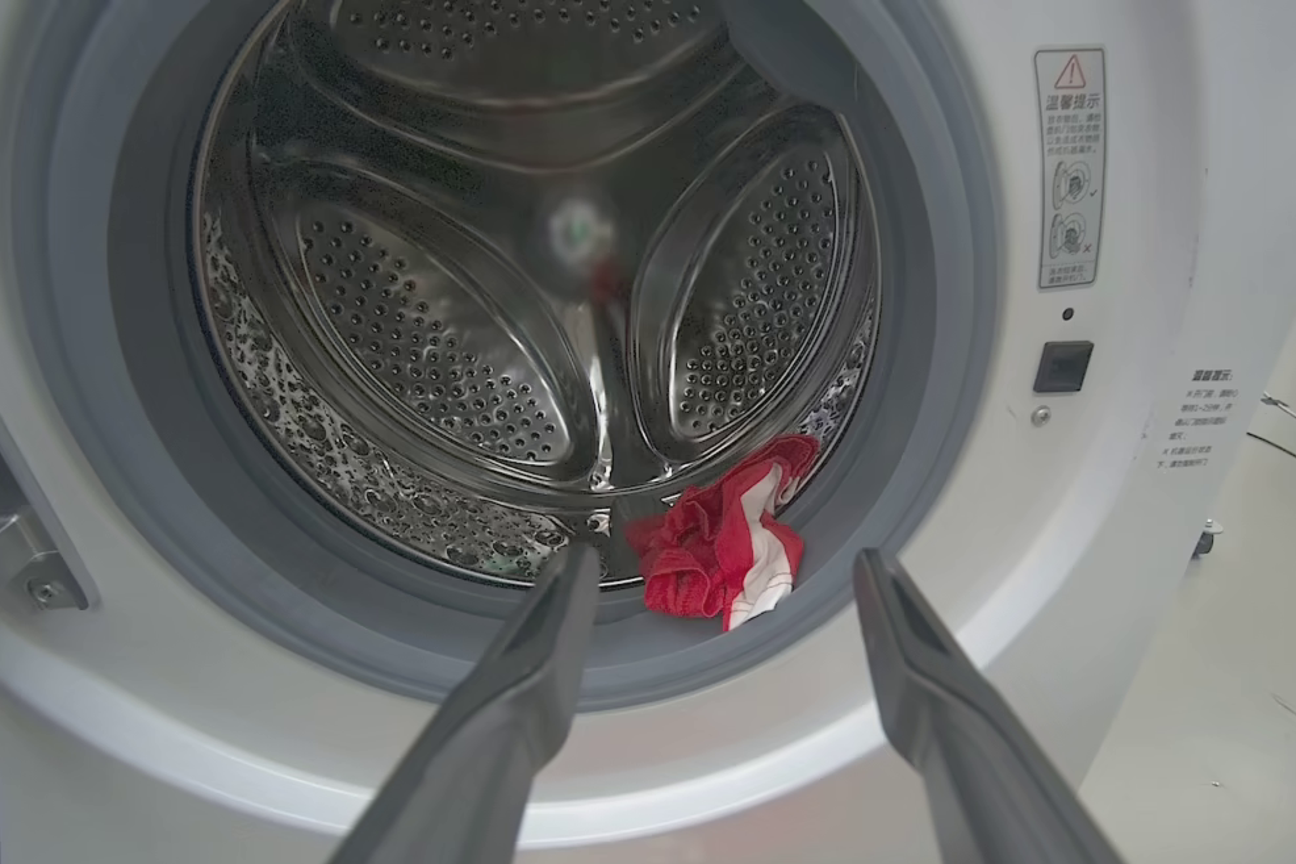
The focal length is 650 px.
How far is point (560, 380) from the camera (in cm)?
58.8
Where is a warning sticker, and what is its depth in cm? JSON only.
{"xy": [1066, 67], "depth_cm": 19.9}
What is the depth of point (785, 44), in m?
0.217
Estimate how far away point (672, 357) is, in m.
0.592
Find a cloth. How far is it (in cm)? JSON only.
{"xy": [715, 550], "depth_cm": 27.6}
